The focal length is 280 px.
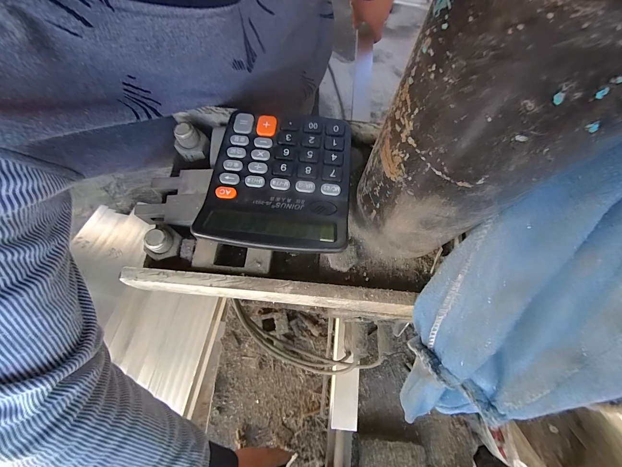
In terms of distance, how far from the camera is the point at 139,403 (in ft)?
1.008

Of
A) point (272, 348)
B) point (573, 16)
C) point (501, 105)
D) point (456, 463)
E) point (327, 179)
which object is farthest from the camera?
point (456, 463)

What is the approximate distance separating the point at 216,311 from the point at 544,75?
1.063 metres

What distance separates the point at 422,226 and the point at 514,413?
6.13 inches

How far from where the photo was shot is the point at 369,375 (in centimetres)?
51.1

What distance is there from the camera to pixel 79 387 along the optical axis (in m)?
0.245

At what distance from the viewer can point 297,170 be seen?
24.0 centimetres

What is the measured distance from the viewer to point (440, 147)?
0.115 m

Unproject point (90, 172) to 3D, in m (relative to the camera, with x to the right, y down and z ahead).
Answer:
(-0.177, -0.049, 0.223)

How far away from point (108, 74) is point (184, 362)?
2.967ft

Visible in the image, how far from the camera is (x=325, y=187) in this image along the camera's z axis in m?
0.235

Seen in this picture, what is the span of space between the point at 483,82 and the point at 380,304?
0.175 metres

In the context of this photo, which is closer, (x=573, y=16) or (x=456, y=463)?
(x=573, y=16)

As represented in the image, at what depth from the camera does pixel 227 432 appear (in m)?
0.477

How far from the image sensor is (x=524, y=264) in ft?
0.532

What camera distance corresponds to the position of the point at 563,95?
0.076m

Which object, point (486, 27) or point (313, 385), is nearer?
point (486, 27)

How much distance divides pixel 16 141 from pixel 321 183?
0.188 meters

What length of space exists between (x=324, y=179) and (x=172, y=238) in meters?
0.142

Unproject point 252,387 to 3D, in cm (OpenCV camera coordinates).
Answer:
(-10.7, 27.9, 50.4)

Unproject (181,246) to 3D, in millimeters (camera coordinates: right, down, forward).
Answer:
(-112, 11, 240)

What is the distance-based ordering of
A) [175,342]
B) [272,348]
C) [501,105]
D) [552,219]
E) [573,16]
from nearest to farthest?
1. [573,16]
2. [501,105]
3. [552,219]
4. [272,348]
5. [175,342]

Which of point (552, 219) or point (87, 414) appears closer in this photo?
point (552, 219)
